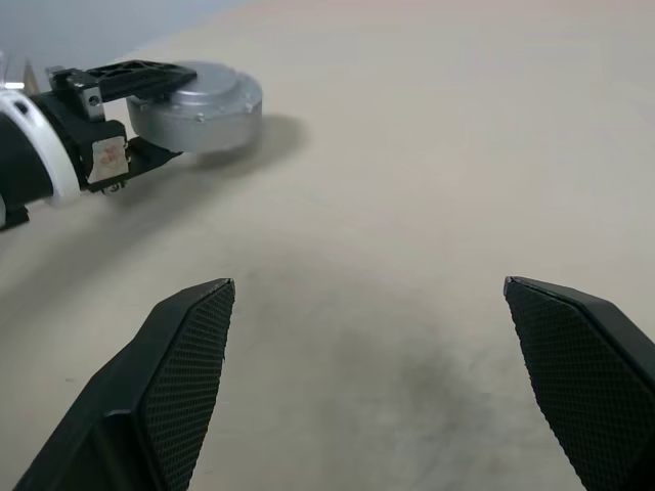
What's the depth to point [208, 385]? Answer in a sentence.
The z-distance from the camera to point [208, 385] is 3.2 inches.

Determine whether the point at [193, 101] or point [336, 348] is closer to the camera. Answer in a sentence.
From the camera's viewpoint, the closer of the point at [193, 101] and point [336, 348] is point [336, 348].

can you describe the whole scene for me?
a pale, slightly smudged surface fills most of the view, with two dark gripper fingers with textured pads reaching in from the bottom corners. at the upper left there's a black mechanical piece with a white band and a round silver part at its end, casting a soft shadow. the space between the fingers is empty.

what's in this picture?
two black textured gripper fingers over a pale surface, with a black and white mechanical arm holding or ending in a round silver part at the upper left.

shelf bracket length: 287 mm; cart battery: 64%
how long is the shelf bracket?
287 mm

